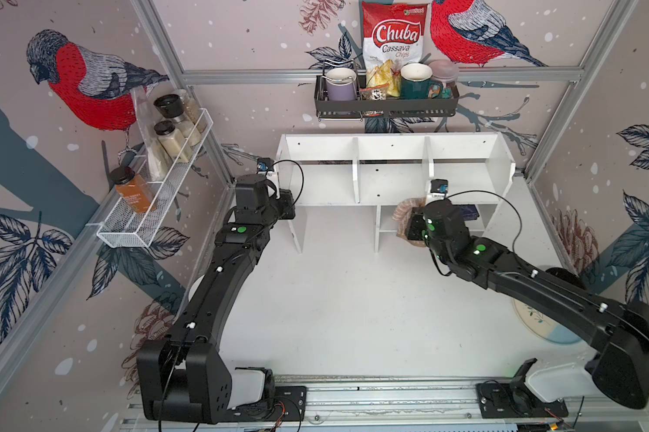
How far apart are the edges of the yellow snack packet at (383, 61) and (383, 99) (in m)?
0.095
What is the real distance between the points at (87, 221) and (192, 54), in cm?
55.3
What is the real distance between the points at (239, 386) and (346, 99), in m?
0.690
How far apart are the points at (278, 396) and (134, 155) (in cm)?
68.0
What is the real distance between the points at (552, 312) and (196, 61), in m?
1.071
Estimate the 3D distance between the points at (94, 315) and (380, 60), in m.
0.872
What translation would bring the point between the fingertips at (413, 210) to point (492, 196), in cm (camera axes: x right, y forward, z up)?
15.9, -10.6, 3.5
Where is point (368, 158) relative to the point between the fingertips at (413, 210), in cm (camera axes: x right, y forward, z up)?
-11.3, 7.4, 14.4
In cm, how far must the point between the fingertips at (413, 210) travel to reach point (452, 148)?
21.4
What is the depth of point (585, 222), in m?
0.983
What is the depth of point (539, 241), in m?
1.052
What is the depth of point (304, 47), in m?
0.916
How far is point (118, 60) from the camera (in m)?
0.737
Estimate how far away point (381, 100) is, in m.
0.862
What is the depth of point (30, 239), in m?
0.536
